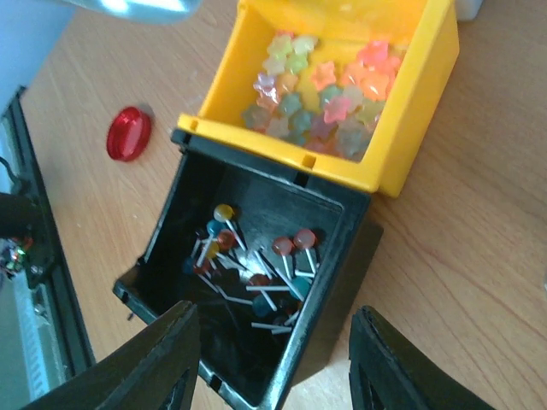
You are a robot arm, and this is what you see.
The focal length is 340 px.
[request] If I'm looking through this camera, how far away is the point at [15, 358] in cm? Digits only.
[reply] 42.8
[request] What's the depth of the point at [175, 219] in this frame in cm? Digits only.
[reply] 27.3
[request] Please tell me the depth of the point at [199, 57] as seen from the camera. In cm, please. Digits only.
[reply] 34.7
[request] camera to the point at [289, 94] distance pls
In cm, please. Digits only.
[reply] 26.5
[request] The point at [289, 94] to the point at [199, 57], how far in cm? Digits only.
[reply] 13.8
